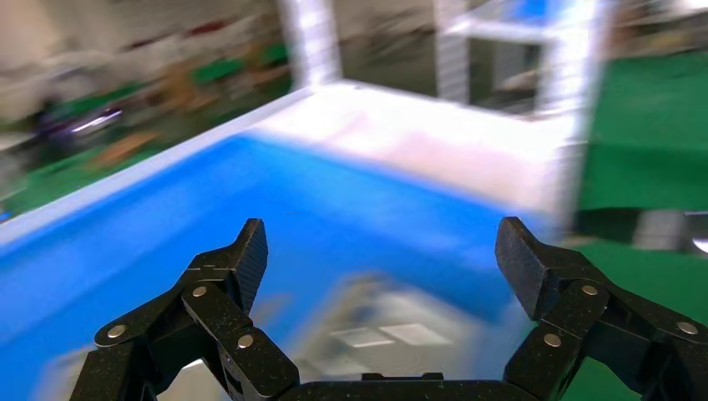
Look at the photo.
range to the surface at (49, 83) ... 2.87 meters.
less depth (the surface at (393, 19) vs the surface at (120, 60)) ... The surface at (120, 60).
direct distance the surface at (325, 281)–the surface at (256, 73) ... 3.40 meters.
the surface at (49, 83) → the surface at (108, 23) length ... 0.67 meters.
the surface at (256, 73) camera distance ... 3.42 meters.
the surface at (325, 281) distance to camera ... 0.42 meters.
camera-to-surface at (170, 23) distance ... 3.19 meters.
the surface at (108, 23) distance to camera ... 2.99 meters.
